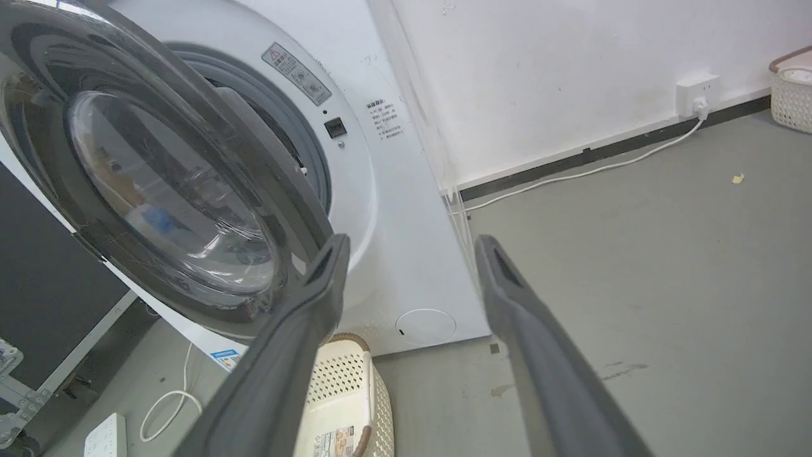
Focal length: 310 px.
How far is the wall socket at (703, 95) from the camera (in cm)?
80.3
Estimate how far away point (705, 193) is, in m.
0.690
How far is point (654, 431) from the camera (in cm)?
41.0
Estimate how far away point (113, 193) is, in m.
0.452
